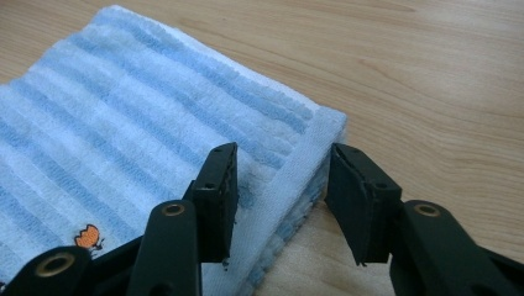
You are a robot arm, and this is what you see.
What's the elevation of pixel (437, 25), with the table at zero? 0.0 inches
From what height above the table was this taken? 4.3 inches
